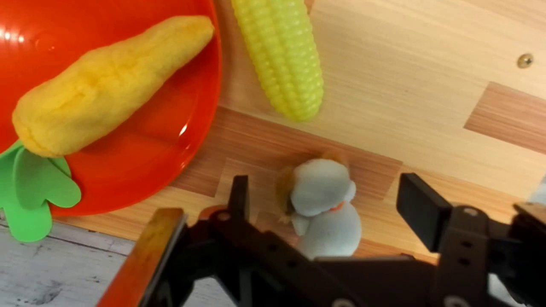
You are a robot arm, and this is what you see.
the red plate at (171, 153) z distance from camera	18.7cm.
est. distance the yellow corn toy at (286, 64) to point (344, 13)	4.8cm.
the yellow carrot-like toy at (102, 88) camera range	14.4cm.
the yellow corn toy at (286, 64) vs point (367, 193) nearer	The yellow corn toy at (286, 64).
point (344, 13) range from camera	16.5cm.
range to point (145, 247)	9.8cm.
